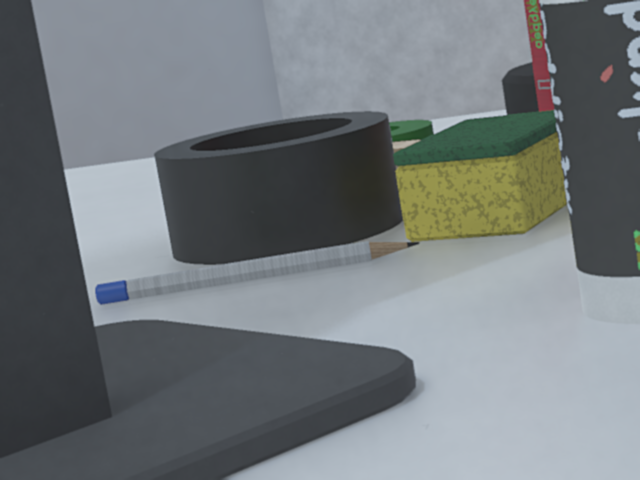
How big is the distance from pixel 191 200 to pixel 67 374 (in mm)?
276

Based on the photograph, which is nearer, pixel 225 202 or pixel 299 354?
pixel 299 354

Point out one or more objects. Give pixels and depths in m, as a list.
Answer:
- pencil [245,271]: 0.687 m

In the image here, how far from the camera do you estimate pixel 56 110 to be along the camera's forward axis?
13.257 ft

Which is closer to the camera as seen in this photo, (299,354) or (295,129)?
(299,354)

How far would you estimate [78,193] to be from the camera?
3.461 feet

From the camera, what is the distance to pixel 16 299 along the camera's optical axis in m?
0.46

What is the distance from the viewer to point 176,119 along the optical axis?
176.17 inches

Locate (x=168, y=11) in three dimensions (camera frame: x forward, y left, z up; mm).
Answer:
(4469, 403, 608)

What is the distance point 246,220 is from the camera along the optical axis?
2.388ft

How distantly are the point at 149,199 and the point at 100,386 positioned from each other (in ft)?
1.66

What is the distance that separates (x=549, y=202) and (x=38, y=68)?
1.022ft

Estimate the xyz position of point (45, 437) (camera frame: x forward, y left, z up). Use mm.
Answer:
(466, 76, -55)

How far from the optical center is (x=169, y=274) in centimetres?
69.1

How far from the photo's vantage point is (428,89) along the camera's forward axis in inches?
184.98

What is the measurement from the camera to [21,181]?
0.46m

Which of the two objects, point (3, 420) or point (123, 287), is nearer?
point (3, 420)

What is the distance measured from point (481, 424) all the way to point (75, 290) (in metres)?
0.12
